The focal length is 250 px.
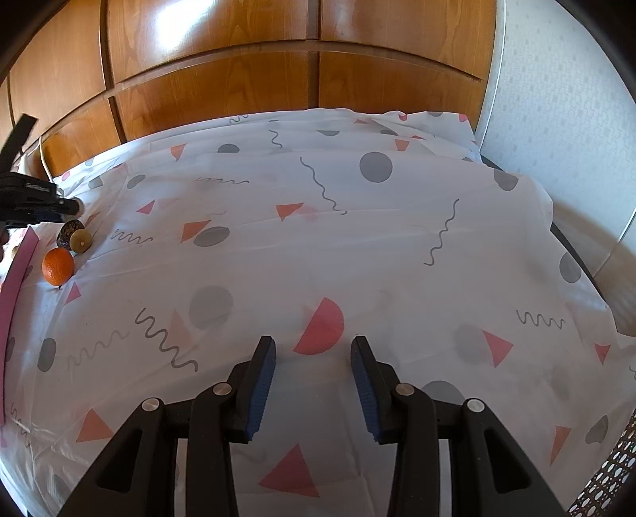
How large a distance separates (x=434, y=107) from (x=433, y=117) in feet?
0.412

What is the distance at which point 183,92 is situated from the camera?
294mm

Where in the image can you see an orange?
[57,267]

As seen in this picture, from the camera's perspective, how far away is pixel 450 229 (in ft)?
0.619

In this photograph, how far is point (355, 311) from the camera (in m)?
0.141

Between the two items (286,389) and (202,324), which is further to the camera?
(202,324)

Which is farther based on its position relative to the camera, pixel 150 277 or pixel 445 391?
pixel 150 277

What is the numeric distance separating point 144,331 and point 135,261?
0.076m

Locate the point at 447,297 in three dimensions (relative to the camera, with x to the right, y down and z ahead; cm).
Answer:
(9.2, 1.3, 14.8)

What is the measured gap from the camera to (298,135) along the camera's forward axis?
0.274m

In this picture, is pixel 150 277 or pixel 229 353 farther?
pixel 150 277

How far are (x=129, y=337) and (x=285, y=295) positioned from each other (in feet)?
0.362

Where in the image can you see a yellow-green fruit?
(80, 240)

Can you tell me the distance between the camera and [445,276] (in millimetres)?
160

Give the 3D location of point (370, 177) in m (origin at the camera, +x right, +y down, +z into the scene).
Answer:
(0.054, -0.093, 0.210)

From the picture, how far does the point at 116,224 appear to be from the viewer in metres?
0.205

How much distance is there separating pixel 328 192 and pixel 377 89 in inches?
12.33

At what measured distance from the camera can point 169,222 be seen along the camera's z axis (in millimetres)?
200

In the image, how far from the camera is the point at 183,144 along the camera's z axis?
258mm
